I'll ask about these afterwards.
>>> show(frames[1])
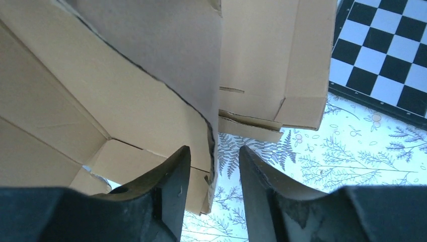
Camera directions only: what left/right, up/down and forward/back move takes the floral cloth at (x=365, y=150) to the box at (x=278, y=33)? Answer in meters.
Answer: 0.113 meters left / 0.184 meters up / 0.044 meters forward
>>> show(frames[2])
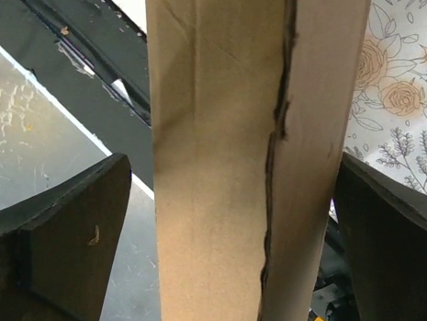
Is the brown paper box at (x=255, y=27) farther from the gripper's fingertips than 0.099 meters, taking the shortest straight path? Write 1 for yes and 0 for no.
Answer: 0
